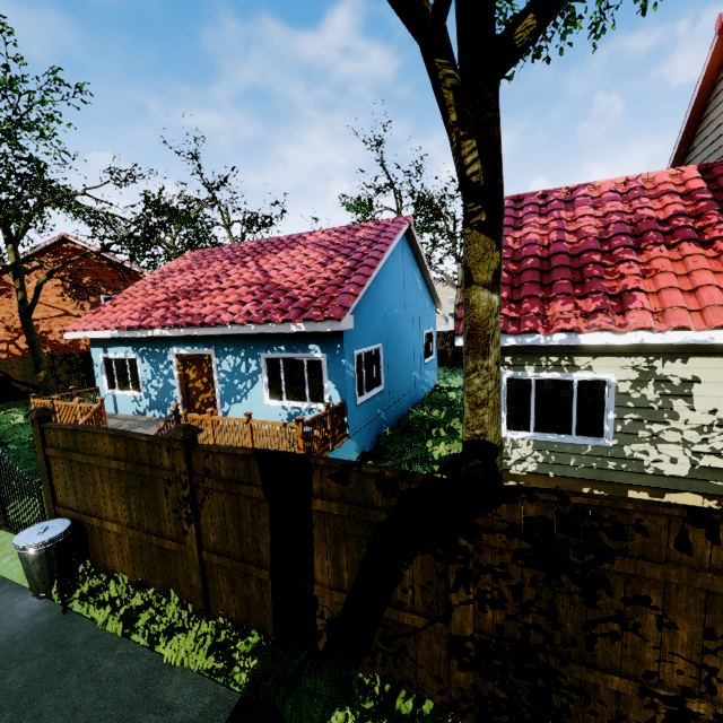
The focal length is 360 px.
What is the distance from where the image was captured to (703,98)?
28.7 feet

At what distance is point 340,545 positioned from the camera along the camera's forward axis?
379 centimetres

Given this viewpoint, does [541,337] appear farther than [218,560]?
Yes

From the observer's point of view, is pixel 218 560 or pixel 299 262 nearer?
pixel 218 560

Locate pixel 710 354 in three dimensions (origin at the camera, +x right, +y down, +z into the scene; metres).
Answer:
(5.87, -0.12, 6.09)

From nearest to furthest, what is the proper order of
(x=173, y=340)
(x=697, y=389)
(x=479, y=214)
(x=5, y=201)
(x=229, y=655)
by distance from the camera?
(x=479, y=214)
(x=229, y=655)
(x=697, y=389)
(x=173, y=340)
(x=5, y=201)

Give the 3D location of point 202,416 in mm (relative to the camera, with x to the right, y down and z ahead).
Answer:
(-3609, 1246, 8219)

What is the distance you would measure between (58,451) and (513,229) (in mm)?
10054

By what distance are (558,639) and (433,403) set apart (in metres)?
11.5

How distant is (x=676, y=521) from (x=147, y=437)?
553 cm

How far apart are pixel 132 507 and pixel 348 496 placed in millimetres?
3597

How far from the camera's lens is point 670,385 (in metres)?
6.36

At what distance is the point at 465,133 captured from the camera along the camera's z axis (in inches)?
138

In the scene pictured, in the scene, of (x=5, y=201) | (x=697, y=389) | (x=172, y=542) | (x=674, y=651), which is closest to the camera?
(x=674, y=651)

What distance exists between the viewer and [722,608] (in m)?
2.53

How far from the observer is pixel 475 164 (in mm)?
3670

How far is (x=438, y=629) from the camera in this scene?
3.43m

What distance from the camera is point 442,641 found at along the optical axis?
3.47 meters

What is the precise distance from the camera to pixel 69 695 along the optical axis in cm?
395

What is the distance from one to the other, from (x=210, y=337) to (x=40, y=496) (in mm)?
5291

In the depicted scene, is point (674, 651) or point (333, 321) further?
point (333, 321)

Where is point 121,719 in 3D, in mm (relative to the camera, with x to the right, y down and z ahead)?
(-2446, 3643, 3684)

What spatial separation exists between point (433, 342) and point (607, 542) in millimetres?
14731
